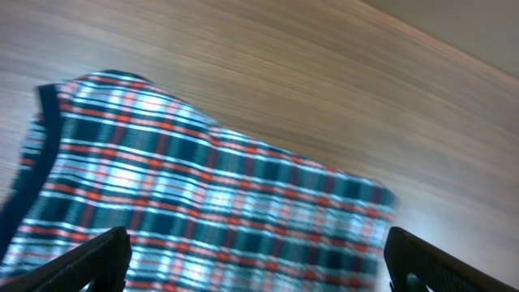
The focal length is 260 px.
What's the sideways correction so the jaws line up with the plaid cloth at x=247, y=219 (cm)? Digits only. Positive means right.
=> -1.1
How far left/right must the TCP travel to sit in line with the navy-trimmed armhole (cm)? Digits only. Use signs: + is right.
=> -20.3
How far in front of the tool tip does the navy-trimmed armhole sit along the gripper's pointing direction, ignoring sideways offset (cm)? Digits only.
=> 10.5
